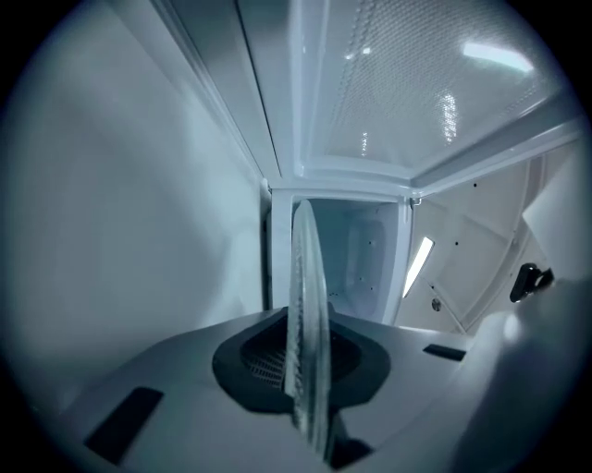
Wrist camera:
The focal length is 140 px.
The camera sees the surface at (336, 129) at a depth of 9.2 cm.
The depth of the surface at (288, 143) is 9.7 cm.
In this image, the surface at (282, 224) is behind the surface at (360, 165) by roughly 6.1 cm.
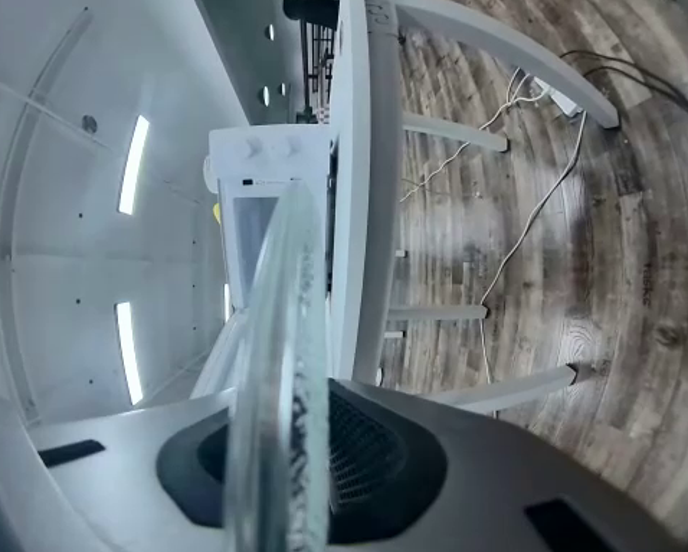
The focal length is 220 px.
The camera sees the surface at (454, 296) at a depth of 118.8 cm.
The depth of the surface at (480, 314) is 93.0 cm.
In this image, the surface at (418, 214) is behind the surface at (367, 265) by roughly 131.4 cm.
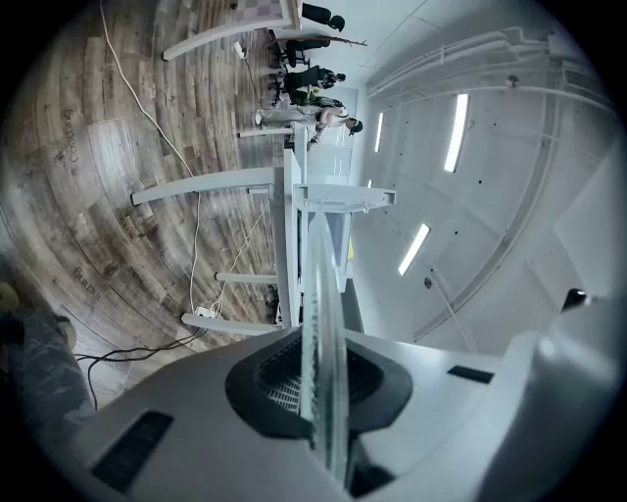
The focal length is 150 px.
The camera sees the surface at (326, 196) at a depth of 30.6 cm.
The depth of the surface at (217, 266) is 112.5 cm.
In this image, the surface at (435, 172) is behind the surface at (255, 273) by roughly 81.1 cm.
